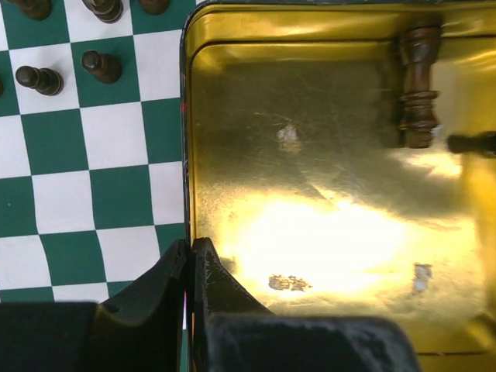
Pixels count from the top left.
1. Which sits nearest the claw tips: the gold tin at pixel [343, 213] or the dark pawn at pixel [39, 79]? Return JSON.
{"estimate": "gold tin"}
